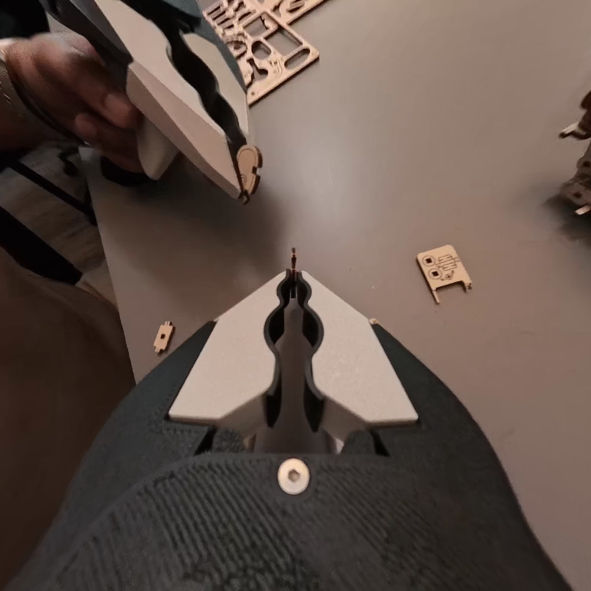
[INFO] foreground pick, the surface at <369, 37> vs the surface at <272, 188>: the surface at <272, 188>
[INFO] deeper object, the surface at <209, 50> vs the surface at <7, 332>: the surface at <7, 332>
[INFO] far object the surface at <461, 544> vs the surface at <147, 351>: the surface at <147, 351>
